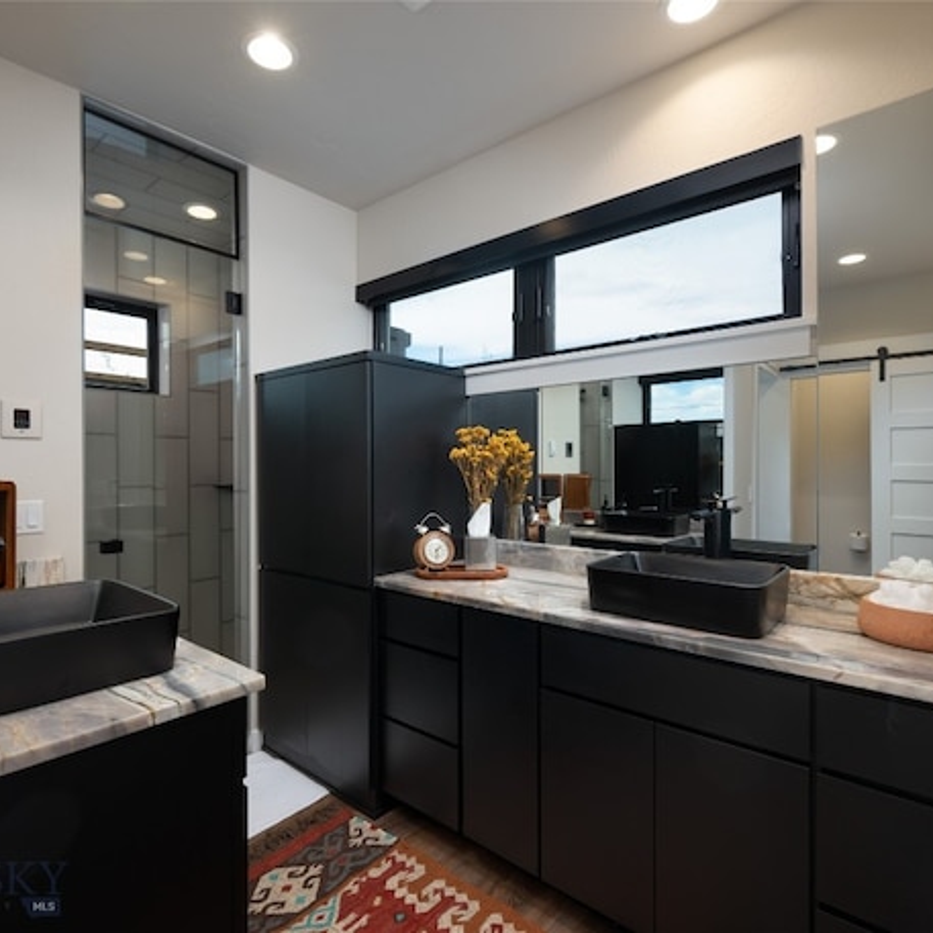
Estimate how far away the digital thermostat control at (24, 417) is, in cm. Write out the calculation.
Edges: (0, 419), (42, 419)
Real size ≈ 15.0 cm
Size in the image = 42 − 0 = 42 px
Focal length ≈ 560 px
Distance from the camera = focal length × real size / size in the image = 560 × 15.0 / 42 = 200.0 cm
